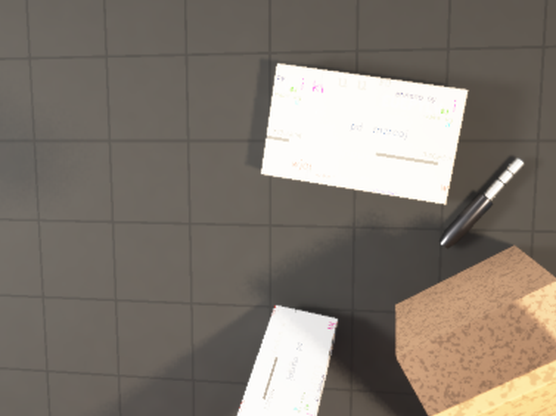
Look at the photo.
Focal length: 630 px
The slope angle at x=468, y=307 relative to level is 90°.
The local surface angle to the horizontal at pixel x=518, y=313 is 0°.
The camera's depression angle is 78°.
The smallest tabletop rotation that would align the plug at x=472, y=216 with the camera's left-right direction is 50°.
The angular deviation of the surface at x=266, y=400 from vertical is 33°.
